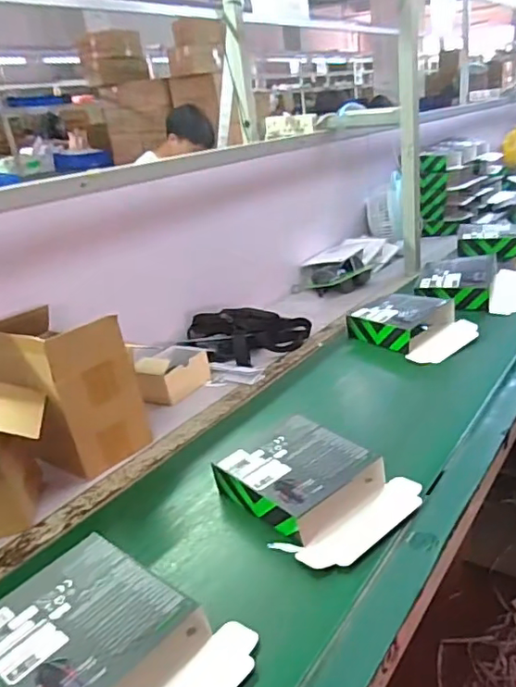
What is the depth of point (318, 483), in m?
0.717
